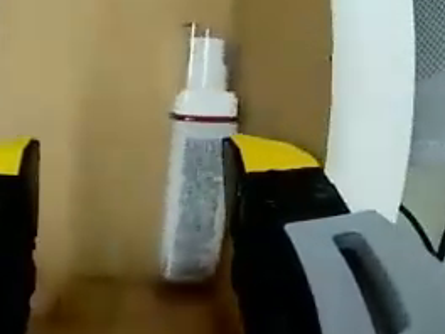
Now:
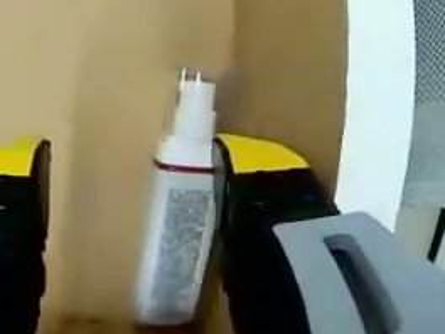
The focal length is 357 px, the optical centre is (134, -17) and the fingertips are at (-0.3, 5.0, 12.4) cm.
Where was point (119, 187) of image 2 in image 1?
[134, 149]
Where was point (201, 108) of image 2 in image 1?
[212, 62]
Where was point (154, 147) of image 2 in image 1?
[169, 102]
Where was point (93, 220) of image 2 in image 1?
[109, 182]
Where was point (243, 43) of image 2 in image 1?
[242, 12]
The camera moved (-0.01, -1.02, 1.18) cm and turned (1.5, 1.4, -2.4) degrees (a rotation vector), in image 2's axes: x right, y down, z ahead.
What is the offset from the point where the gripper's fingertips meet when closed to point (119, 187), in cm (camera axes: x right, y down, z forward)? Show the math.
Same point in image 1: (134, 149)
Lens distortion: too large to triangulate
Depth by eye: about 14.4 cm
Right of the camera: about -0.7 cm
Down from the camera: about 9.4 cm
Offset = (right, down, depth) - fingertips = (-0.7, 9.4, 14.4) - (-0.3, 5.0, 12.4) = (-0.4, 4.4, 2.0) cm
Between the fingers? no
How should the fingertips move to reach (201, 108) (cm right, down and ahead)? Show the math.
Same point in image 1: (212, 62)
Lens distortion: too large to triangulate
Depth by eye: about 13.5 cm
Right of the camera: about 2.7 cm
Down from the camera: about 5.0 cm
Offset = (right, down, depth) - fingertips = (2.7, 5.0, 13.5) - (-0.3, 5.0, 12.4) = (3.0, 0.0, 1.1) cm
Between the fingers? maybe
